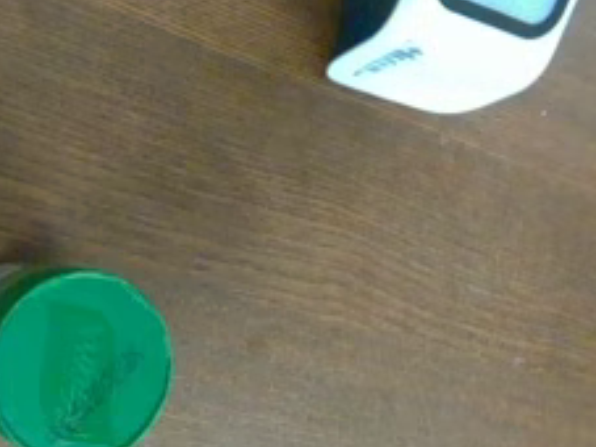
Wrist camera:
**Question:** From this vantage point, how far off is pixel x=253, y=214? No need to be exact.
**Answer:** 41 cm

**Question:** Depth estimate for pixel x=492, y=432, please. No need to be exact.
**Answer:** 49 cm

**Question:** Find the distance between pixel x=253, y=61 and the camera. No need to be exact.
**Answer:** 41 cm

